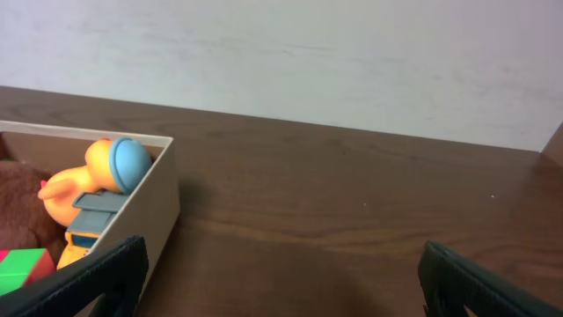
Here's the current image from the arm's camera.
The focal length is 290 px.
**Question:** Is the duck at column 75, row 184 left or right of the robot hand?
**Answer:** Left

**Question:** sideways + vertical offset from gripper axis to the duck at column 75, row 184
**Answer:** Left 17.6 centimeters and down 5.1 centimeters

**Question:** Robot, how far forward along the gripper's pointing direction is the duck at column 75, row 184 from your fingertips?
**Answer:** 13.9 centimeters

